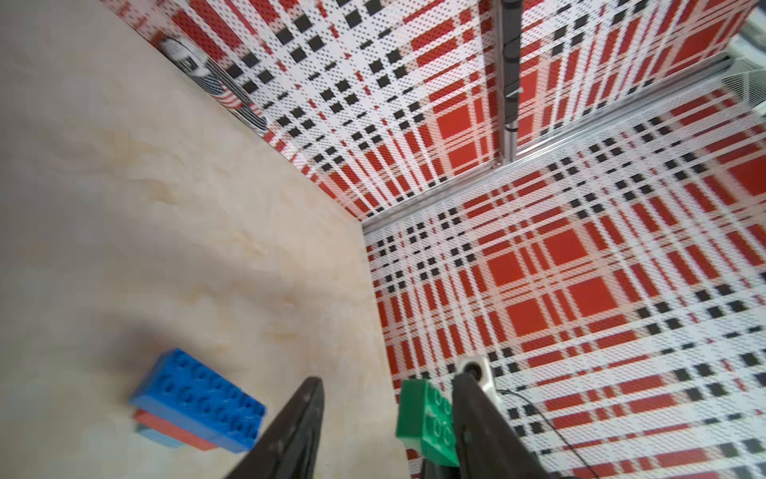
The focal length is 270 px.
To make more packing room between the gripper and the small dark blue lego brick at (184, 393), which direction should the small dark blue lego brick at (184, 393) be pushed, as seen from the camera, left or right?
Left
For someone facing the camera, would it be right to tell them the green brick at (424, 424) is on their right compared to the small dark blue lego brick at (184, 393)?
No
